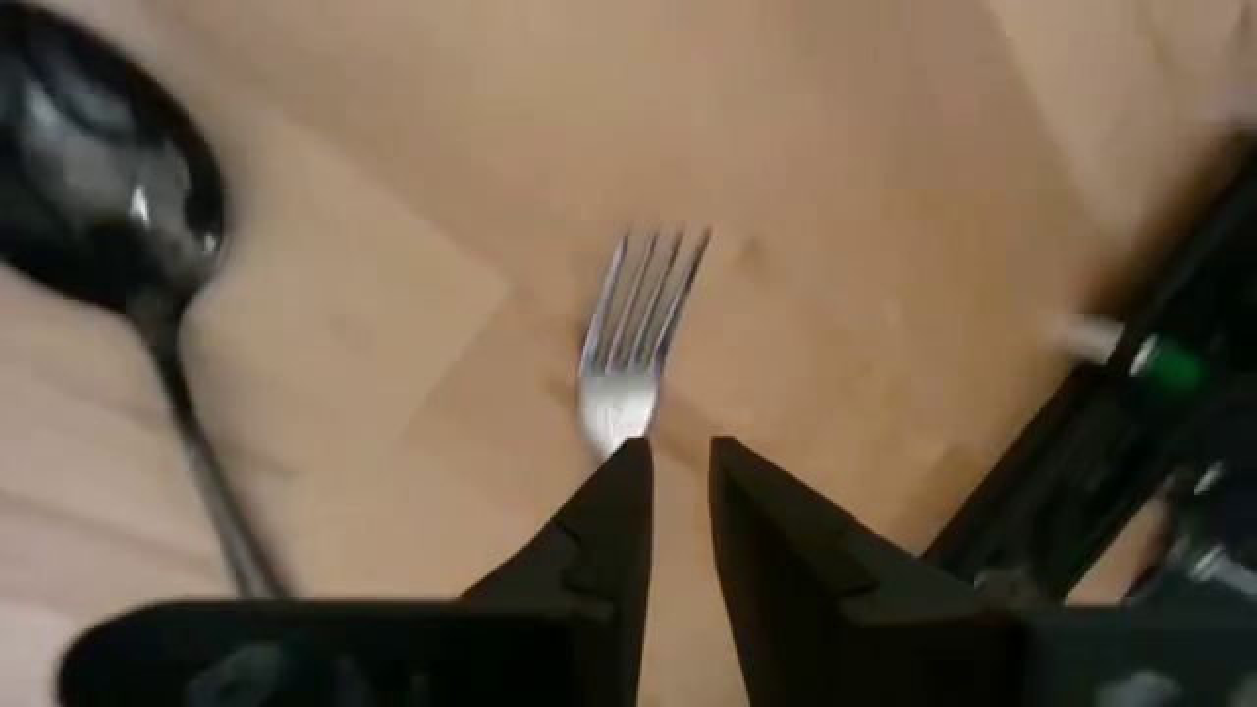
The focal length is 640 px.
**Question:** Actual length of the fork at 633,344, please. Use millimetres. Number only.
**Answer:** 66

**Question:** camera to the fork at 633,344 distance pls
Use millimetres. Number only.
**Answer:** 182

